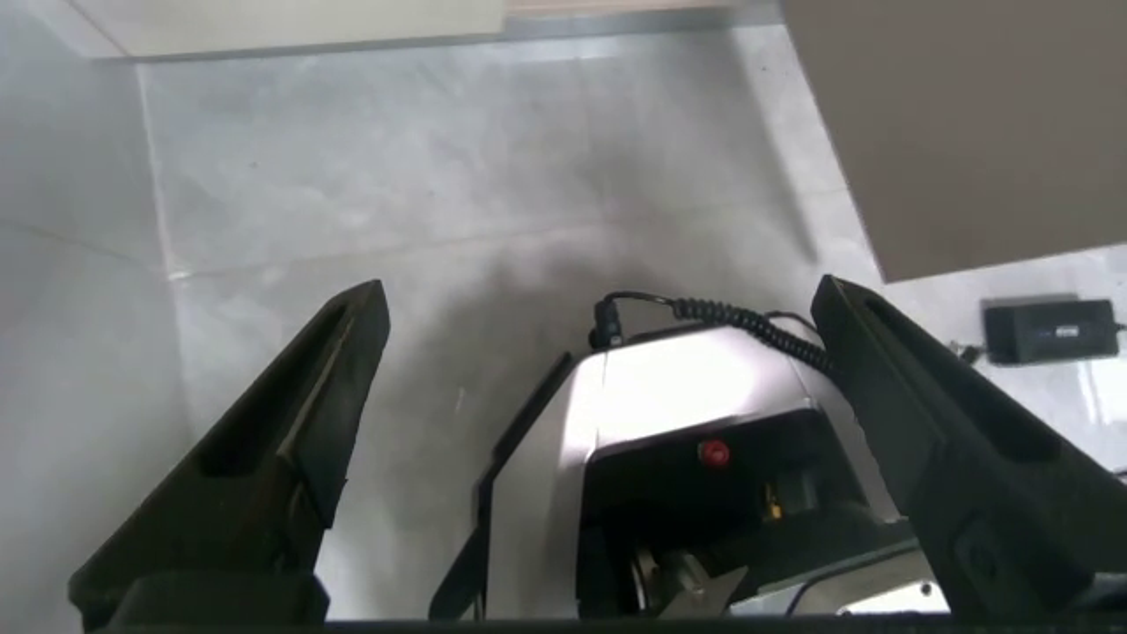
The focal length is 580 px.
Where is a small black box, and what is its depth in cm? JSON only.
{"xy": [1053, 331], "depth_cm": 90.5}
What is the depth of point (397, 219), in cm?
71.0
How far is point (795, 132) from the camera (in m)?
0.863
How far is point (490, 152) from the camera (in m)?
0.748
